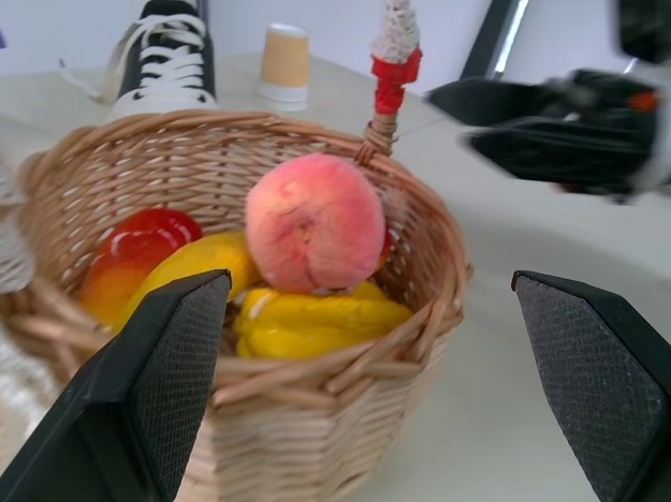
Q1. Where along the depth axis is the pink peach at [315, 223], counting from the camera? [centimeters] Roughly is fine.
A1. Approximately 18 cm.

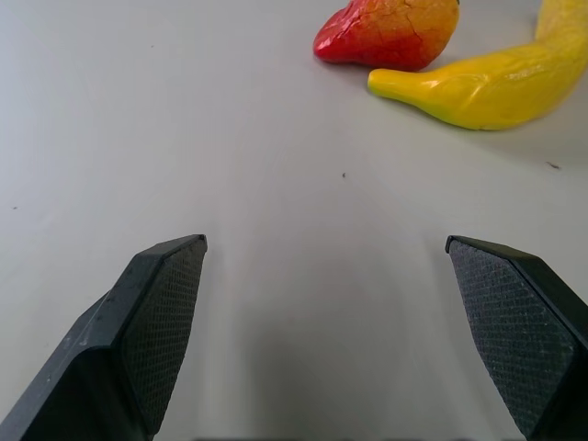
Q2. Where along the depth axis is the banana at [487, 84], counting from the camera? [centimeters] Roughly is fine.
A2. Approximately 15 cm.

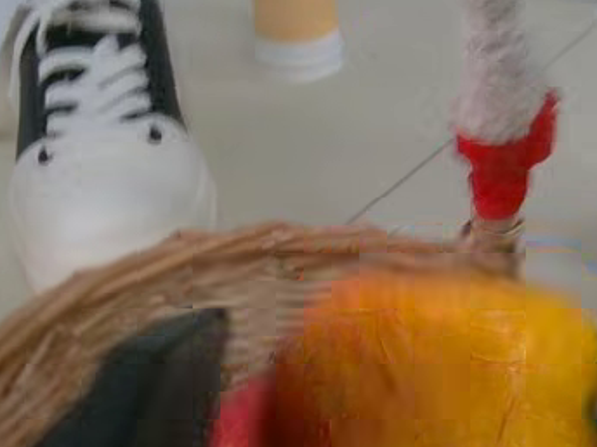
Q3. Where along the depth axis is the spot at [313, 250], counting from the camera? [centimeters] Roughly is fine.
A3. Approximately 22 cm.

